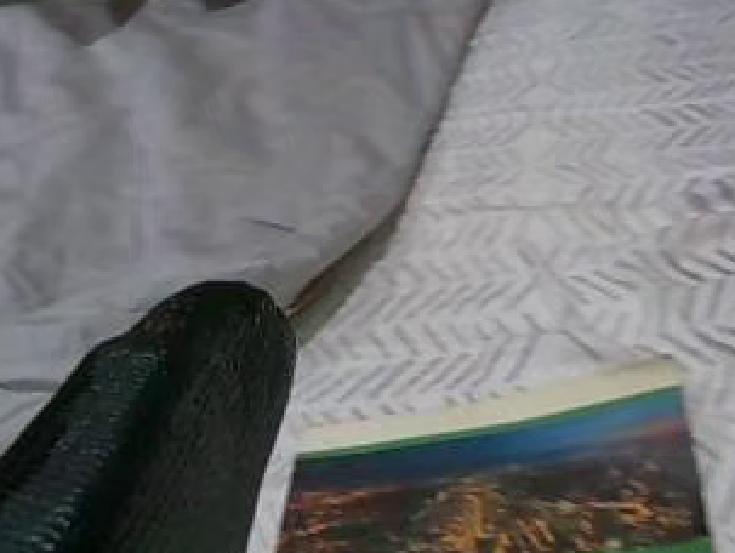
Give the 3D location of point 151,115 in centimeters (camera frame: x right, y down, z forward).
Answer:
(-19.1, -14.5, 91.7)

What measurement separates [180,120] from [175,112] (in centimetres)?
1.6

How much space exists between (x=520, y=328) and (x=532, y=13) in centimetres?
47.9

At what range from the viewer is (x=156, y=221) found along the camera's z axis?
75.6 cm

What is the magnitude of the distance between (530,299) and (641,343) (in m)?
0.09

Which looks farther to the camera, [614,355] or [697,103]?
[697,103]

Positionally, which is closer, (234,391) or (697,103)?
(234,391)

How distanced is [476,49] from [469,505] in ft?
1.80

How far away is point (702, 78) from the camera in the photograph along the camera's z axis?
74.7cm

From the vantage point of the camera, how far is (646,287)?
1.825 ft

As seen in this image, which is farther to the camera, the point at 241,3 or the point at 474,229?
the point at 241,3

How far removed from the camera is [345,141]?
2.544 feet

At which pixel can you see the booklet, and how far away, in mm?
(496,537), 443 mm

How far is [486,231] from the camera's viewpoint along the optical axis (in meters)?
0.66

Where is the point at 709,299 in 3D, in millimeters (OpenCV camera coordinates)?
(193, 14, 531)

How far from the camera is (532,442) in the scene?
481 mm

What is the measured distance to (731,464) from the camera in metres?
0.43

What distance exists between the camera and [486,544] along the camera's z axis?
441 mm
